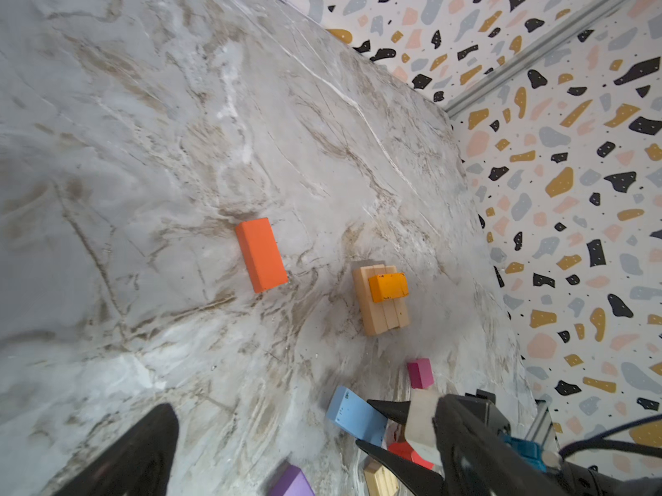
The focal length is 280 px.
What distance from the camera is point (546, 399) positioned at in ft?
2.35

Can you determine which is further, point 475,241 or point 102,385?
point 475,241

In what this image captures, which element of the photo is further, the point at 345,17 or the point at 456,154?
the point at 456,154

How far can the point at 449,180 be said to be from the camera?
0.66m

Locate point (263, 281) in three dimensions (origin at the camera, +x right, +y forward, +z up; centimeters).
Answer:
(-5.9, 23.9, -2.8)

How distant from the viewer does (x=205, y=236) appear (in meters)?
0.23

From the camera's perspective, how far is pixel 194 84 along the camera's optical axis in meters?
0.26

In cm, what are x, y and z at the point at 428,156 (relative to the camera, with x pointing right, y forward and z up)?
(20.1, 61.2, 17.8)

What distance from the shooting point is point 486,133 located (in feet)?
2.53

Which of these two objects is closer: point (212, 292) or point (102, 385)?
point (102, 385)

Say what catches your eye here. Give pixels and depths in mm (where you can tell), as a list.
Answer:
- magenta block (420, 372): 360 mm
- tower (382, 301)

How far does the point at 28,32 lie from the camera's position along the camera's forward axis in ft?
0.60

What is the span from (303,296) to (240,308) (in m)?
0.07

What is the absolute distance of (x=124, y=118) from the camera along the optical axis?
0.691ft

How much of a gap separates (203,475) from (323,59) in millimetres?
486

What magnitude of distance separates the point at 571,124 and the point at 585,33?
167 mm

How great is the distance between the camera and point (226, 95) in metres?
0.29

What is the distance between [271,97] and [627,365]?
0.85m
